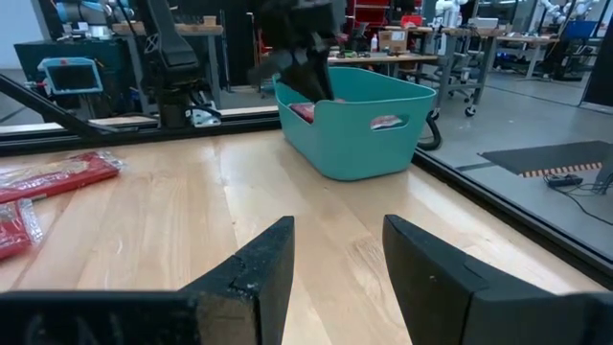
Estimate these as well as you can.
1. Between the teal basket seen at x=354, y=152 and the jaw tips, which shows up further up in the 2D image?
the teal basket seen at x=354, y=152
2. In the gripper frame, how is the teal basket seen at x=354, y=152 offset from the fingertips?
5.1 cm right, 6.4 cm down, 30.5 cm forward
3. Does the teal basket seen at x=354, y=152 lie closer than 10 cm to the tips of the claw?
no
